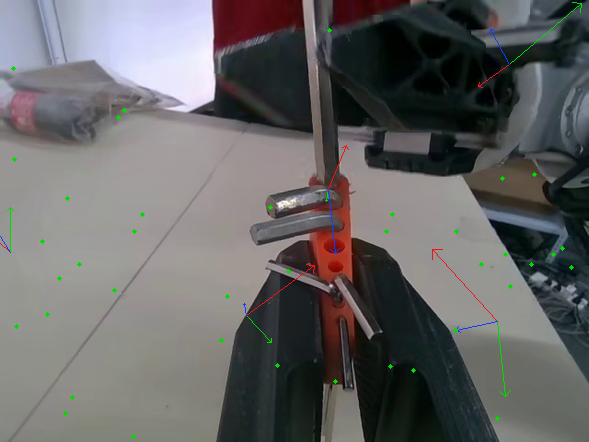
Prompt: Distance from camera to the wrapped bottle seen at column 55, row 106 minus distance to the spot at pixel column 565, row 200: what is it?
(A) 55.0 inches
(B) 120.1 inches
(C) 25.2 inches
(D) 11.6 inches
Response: (D) 11.6 inches

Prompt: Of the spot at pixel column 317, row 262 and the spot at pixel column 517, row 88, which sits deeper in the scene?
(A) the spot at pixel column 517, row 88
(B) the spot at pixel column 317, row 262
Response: (A) the spot at pixel column 517, row 88

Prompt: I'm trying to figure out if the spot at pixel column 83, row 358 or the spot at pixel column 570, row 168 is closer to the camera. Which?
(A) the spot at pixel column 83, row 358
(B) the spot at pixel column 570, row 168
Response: (B) the spot at pixel column 570, row 168

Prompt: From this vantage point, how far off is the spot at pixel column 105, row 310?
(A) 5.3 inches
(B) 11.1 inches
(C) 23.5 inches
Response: (B) 11.1 inches

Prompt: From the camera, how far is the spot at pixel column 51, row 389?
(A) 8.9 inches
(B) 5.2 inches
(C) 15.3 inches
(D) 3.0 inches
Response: (A) 8.9 inches

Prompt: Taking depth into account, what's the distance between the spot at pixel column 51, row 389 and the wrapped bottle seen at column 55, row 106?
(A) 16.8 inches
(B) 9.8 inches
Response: (A) 16.8 inches

